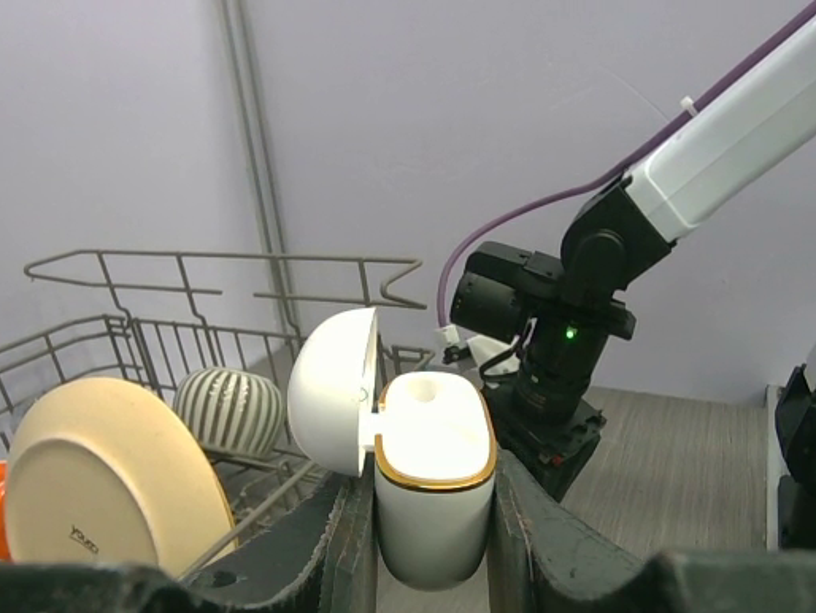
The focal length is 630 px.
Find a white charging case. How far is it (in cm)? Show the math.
Pixel: (431, 437)
Endpoints: (321, 326), (484, 549)
Size in the image = √((484 - 321)² + (549 - 326)²) = 276 px
True size ≈ 5.4 cm
Distance = focal length · true size / size in the image = 630 · 5.4 / 276 = 12.3 cm
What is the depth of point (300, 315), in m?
1.02
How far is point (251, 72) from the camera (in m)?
0.87
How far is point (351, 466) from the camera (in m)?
0.11
